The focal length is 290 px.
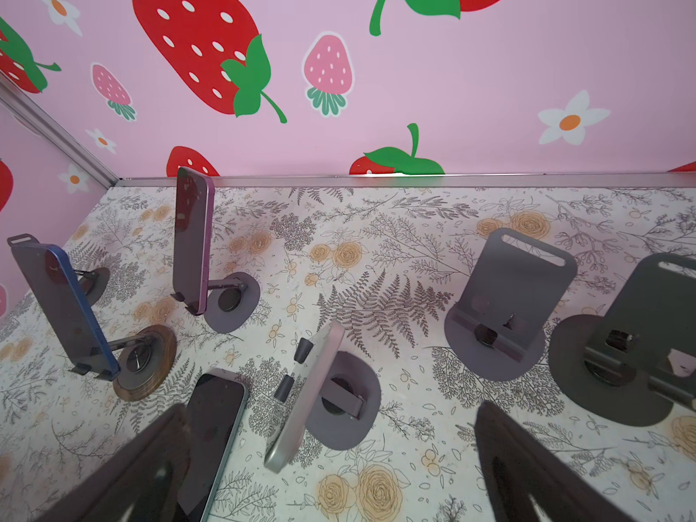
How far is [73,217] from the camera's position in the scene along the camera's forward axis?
0.656 meters

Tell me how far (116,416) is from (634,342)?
52.7 centimetres

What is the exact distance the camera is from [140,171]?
658 millimetres

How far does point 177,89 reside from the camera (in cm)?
44.6

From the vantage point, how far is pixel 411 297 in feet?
1.119

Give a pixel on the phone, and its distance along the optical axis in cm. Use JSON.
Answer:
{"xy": [308, 393], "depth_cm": 13.9}

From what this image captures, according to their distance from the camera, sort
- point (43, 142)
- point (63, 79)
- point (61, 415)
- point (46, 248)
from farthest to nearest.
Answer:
point (43, 142)
point (63, 79)
point (61, 415)
point (46, 248)

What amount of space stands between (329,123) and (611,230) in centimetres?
35.7

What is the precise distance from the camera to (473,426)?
0.267m

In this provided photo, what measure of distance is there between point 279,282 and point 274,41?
0.934 feet

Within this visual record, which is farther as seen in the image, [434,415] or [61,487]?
[61,487]

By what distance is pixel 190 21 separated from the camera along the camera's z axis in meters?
0.357

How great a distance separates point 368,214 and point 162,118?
41.8 centimetres

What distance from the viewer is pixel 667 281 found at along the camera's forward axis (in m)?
0.191

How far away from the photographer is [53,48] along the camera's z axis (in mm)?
440

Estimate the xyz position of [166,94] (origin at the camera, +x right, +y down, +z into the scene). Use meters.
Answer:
(-0.300, -0.257, 0.459)

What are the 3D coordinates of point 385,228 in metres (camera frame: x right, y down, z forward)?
(0.049, -0.041, 0.399)

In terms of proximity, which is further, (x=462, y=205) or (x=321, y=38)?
(x=462, y=205)
